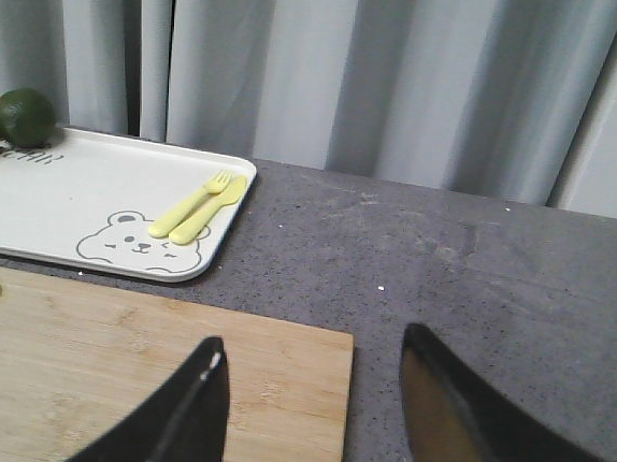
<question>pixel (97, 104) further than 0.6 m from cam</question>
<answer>Yes.</answer>
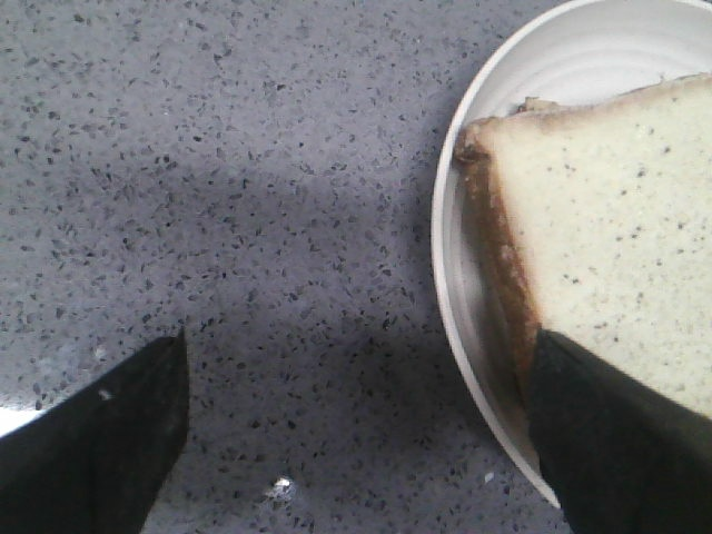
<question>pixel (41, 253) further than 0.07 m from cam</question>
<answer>Yes.</answer>
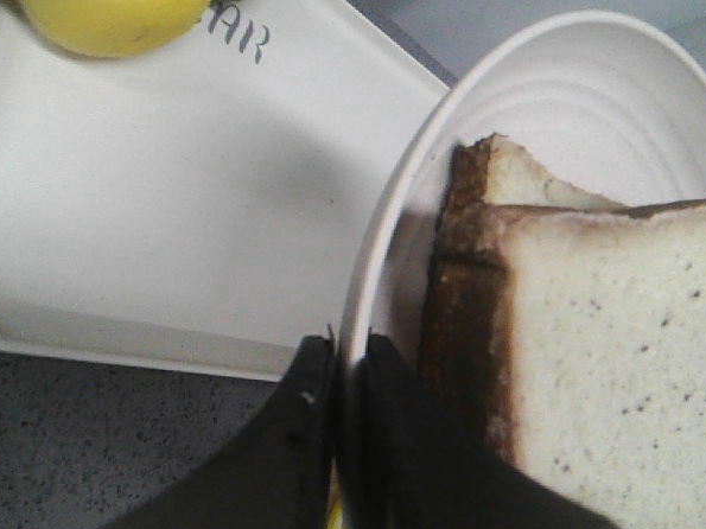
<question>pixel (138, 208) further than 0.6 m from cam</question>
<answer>No.</answer>
